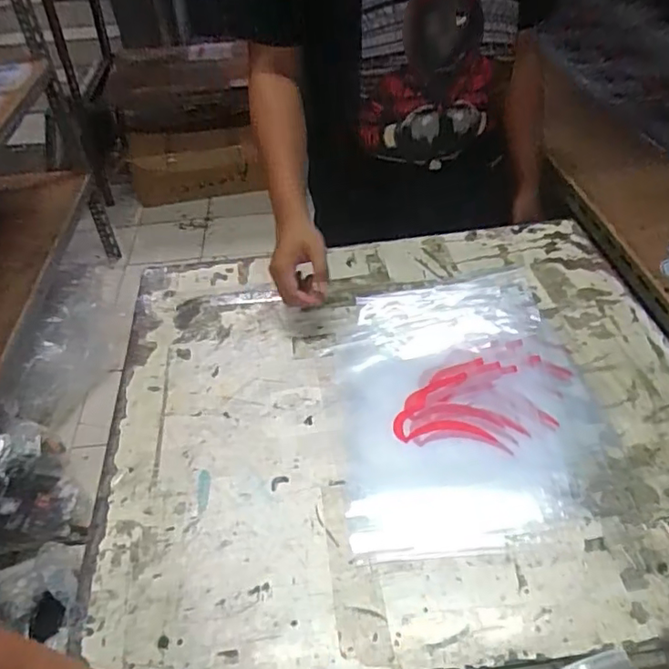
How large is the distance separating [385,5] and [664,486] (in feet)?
2.15

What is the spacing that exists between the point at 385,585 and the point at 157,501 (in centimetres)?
25.6

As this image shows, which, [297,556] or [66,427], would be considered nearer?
[297,556]

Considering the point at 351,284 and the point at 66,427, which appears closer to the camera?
the point at 351,284

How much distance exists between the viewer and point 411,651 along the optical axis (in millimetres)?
509

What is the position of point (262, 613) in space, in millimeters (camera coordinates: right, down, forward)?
(-66, 258, 540)

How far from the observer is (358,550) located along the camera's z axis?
1.901ft

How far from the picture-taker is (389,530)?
0.59 m

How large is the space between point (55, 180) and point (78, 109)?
452mm

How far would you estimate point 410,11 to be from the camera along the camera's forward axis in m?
0.75

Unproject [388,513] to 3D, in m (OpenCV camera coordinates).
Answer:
(0.056, 0.185, 0.606)

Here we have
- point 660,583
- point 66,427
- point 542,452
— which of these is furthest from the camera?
point 66,427

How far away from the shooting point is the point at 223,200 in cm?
242.6

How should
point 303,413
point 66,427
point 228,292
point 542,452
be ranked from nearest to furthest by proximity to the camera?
point 542,452, point 303,413, point 228,292, point 66,427

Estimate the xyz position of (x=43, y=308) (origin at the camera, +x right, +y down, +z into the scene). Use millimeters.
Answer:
(-808, -72, 1626)

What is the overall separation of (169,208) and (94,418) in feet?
3.58

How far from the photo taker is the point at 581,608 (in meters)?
0.53

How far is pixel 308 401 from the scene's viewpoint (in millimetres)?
723

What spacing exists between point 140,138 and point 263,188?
575mm

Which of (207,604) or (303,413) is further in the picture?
(303,413)

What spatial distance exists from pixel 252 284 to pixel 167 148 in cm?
176.7

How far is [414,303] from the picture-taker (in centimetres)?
81.7

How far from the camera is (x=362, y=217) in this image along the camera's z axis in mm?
1138
